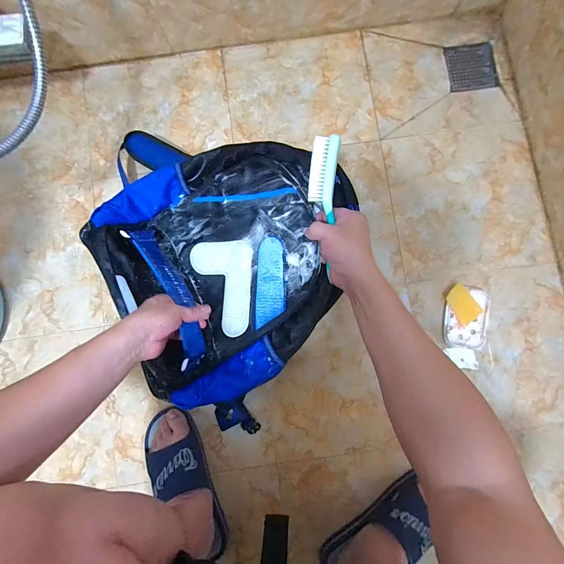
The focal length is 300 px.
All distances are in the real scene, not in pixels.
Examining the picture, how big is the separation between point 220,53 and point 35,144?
42.7 centimetres

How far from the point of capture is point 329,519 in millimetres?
551

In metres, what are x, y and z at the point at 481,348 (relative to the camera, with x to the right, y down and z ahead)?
(0.374, 0.124, 0.564)

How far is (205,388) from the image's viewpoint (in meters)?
0.472

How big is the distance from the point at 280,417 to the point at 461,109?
2.325 ft

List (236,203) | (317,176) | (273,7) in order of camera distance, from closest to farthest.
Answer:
(317,176) → (236,203) → (273,7)

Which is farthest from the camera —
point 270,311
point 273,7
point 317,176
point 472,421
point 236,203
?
point 273,7

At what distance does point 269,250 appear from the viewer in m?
0.455

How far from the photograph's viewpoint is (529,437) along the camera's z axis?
55.6 cm

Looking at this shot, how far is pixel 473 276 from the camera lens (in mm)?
582

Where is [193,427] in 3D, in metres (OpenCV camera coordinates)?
(-0.163, 0.269, 0.555)

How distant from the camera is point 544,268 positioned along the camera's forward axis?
1.876 feet

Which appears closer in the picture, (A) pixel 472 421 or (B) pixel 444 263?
(A) pixel 472 421

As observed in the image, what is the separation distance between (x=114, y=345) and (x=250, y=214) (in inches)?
10.46

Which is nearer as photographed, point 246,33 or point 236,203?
point 236,203

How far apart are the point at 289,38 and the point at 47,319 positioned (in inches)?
29.66

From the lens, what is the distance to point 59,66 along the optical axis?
2.045 feet

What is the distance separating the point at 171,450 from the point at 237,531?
0.628 ft

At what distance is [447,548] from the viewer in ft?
0.775

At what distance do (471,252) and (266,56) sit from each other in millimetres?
581

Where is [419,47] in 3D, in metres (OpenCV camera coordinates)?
(0.289, -0.493, 0.632)

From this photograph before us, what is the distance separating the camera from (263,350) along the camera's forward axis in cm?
47.6

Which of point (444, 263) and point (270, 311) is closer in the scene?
point (270, 311)
